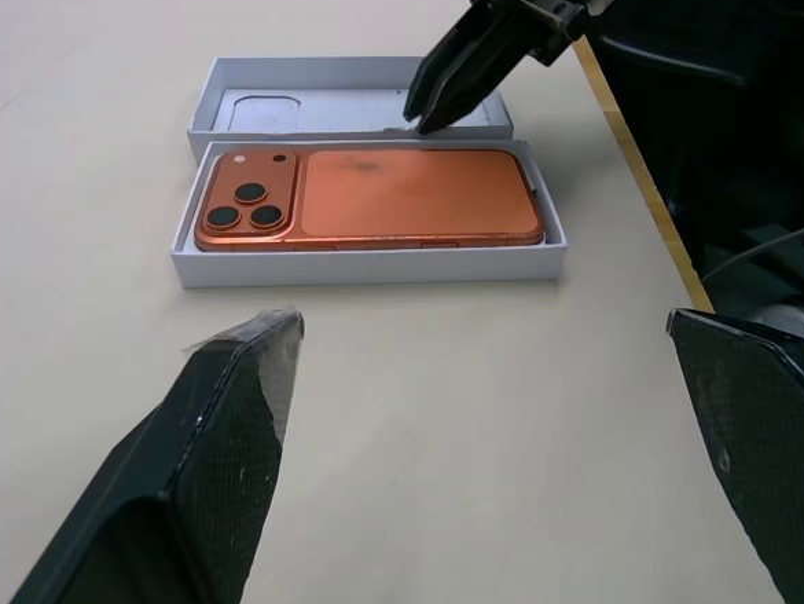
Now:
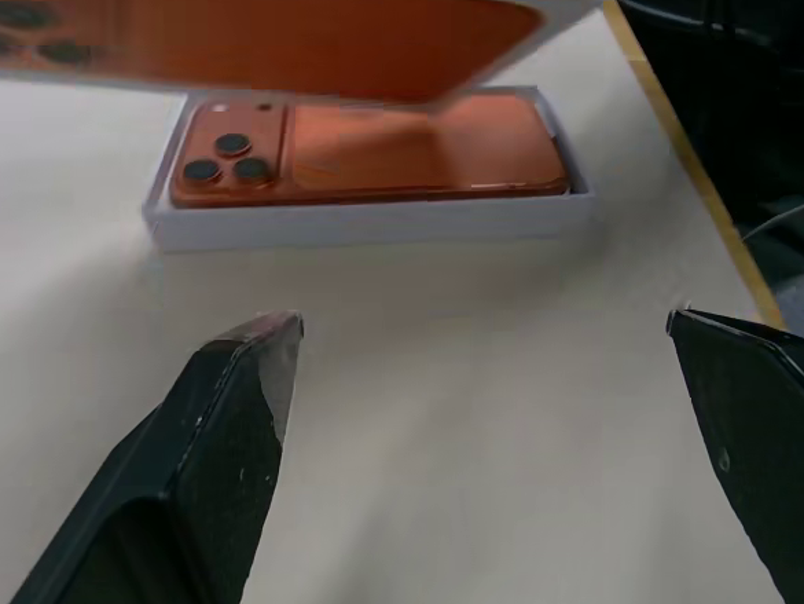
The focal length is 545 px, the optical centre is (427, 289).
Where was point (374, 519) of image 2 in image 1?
[374, 526]
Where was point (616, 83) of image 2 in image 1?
[590, 134]
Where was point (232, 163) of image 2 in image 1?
[250, 210]
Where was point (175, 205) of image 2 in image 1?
[199, 247]
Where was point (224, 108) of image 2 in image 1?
[244, 158]
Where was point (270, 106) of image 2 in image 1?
[284, 157]
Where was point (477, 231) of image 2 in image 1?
[464, 274]
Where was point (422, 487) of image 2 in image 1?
[414, 500]
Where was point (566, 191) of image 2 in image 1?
[542, 241]
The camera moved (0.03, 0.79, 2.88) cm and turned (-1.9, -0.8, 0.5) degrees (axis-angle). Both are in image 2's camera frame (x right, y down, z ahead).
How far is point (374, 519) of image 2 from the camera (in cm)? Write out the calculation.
Same point in image 1: (374, 526)
Lens distortion: small
Without the rotation = (374, 526) rotated by (1.9, 0.8, -0.5) degrees = (384, 505)
Shift in y = 505 - 519 = -14 px
Pixels from centre = 505 - 289 = 216 px
Depth = (focal length * move down - pixels from centre * move ahead) / shift = (545 * 0.79 - 216 * 2.88) / (-14) = (430.55 - 622.08) / (-14) = -191.53 / (-14) = 13.7 cm
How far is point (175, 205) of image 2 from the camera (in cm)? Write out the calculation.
Same point in image 1: (199, 247)
Lens distortion: small
Without the rotation = (199, 247) rotated by (1.9, 0.8, -0.5) degrees = (207, 231)
Shift in x = 207 - 175 = 32 px
Pixels from centre = 207 - 427 = -220 px
Depth = (focal length * move right - pixels from centre * move ahead) / shift = (545 * 0.03 - (-220) * 2.88) / 32 = (16.35 - (-633.6)) / 32 = 649.95 / 32 = 20.3 cm
